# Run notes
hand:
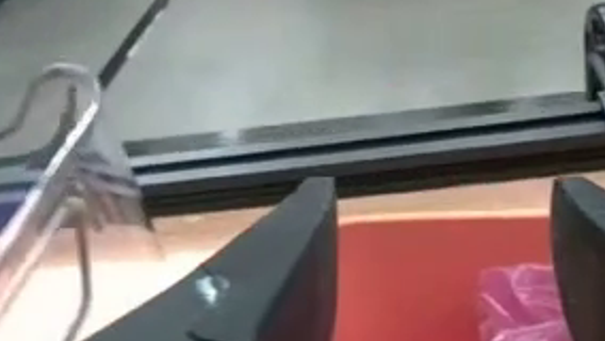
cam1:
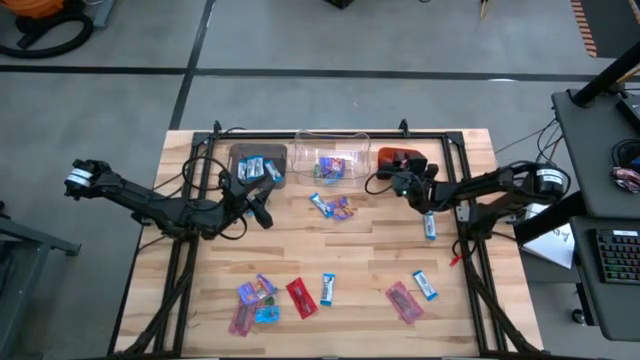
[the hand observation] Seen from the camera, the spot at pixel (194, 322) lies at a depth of 65 millimeters.
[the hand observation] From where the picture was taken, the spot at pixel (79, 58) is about 2435 millimeters away.
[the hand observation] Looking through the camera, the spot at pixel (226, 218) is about 306 millimeters away.
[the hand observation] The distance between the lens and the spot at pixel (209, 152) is 317 millimeters.
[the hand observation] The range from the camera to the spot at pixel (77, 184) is 334 millimeters.
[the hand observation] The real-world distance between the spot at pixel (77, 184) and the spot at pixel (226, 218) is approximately 76 millimeters.
